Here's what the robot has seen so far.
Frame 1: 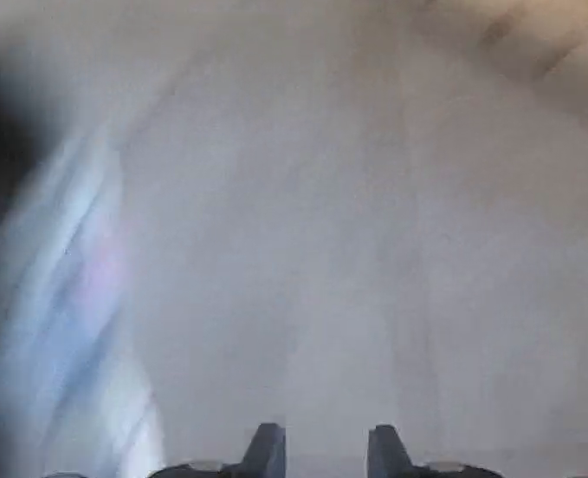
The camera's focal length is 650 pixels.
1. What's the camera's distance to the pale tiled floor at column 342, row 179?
32.5 cm.
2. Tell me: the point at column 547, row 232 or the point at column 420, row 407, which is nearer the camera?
The point at column 420, row 407.
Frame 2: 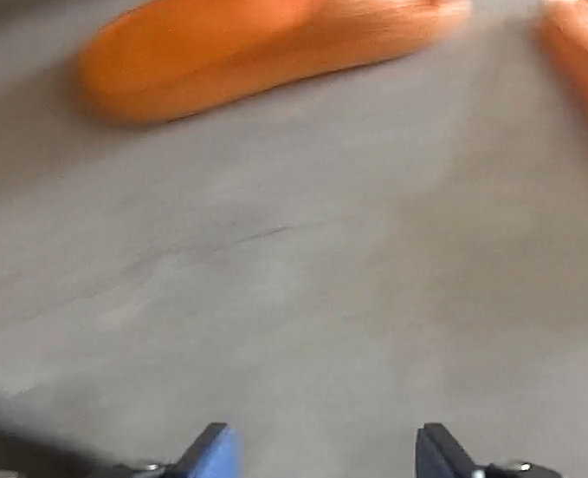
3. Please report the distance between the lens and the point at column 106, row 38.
37.1 cm.
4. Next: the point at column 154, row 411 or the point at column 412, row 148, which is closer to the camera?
The point at column 154, row 411.
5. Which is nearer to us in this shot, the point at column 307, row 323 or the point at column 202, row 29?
The point at column 307, row 323.
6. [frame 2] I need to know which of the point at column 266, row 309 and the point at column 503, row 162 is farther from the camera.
The point at column 503, row 162.
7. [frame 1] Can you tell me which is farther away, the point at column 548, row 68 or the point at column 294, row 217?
The point at column 548, row 68.
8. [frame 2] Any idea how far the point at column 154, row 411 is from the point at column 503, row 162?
25.3 cm.
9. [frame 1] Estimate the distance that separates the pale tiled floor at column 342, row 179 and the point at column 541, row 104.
13.8 cm.
